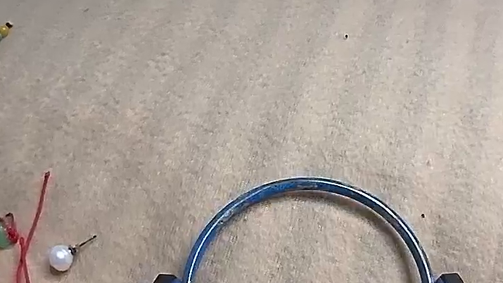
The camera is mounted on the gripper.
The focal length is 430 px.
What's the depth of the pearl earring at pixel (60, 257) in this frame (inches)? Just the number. 4.8
